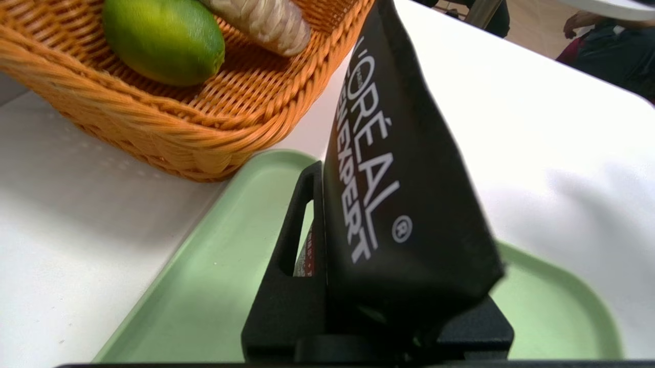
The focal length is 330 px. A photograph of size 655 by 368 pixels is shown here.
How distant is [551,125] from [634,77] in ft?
3.798

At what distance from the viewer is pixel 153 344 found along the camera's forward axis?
0.159 meters

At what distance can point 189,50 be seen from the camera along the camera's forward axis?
215mm

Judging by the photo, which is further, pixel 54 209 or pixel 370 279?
pixel 54 209

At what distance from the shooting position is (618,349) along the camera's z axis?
0.675 feet

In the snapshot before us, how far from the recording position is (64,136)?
220mm

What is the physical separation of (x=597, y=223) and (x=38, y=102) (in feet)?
1.500

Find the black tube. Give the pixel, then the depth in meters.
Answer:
(388, 194), 0.062 meters

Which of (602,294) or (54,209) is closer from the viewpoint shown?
(54,209)

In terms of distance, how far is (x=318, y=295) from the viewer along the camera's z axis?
7.9 centimetres

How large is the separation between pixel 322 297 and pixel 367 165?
0.109 ft

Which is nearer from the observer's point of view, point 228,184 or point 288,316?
point 288,316

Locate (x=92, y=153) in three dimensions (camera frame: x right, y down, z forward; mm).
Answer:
(-156, -22, 217)

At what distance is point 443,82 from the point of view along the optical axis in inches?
14.78

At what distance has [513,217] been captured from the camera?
26.9 centimetres

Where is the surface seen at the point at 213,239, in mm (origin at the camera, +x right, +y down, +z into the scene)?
(-68, 32, 198)

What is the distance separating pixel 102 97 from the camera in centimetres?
13.3

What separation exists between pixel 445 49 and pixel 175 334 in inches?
17.00
